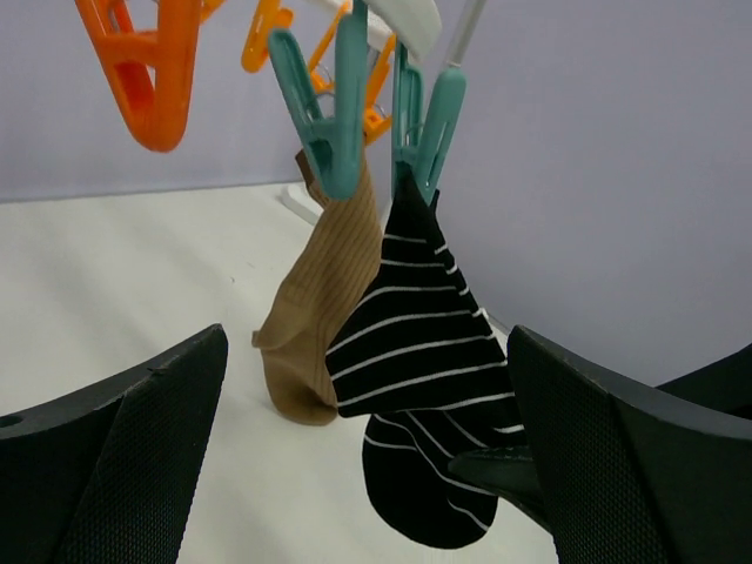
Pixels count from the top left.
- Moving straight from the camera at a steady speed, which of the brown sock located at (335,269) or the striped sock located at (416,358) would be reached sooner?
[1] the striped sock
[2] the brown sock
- 1
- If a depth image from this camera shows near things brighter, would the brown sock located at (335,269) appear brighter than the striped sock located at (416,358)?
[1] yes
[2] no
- 2
